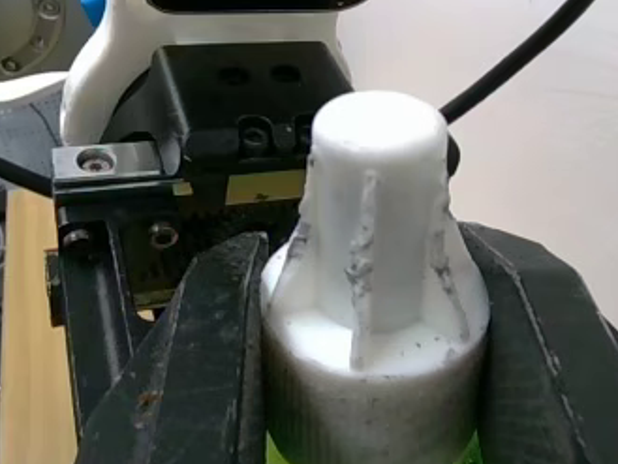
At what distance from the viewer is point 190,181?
13.7 cm

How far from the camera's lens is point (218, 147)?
0.134 meters

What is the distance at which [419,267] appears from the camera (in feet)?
0.244

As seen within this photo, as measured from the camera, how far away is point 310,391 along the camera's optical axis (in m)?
0.078

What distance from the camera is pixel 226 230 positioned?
148mm

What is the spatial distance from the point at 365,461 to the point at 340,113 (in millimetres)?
38

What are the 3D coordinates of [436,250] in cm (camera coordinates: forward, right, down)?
(7.5, 1.3, 0.2)

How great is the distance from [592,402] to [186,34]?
4.30 inches

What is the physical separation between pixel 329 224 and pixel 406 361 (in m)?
0.016

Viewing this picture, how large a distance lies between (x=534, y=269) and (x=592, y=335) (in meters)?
0.010

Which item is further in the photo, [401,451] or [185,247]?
[185,247]

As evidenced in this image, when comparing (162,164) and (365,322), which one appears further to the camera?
(162,164)

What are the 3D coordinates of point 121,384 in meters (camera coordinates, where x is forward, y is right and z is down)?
(0.070, -0.018, 0.014)

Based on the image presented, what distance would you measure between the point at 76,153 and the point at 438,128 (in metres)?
0.088

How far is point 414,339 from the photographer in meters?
0.076

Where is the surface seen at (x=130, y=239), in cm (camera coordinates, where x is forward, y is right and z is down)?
(13.9, -3.4, 0.1)

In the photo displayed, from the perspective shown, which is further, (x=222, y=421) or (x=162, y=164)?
(x=162, y=164)

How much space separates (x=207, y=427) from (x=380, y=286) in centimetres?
2.2

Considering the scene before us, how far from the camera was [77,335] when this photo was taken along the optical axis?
0.125m

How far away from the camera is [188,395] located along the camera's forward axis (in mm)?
66

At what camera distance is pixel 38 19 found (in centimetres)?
20.3
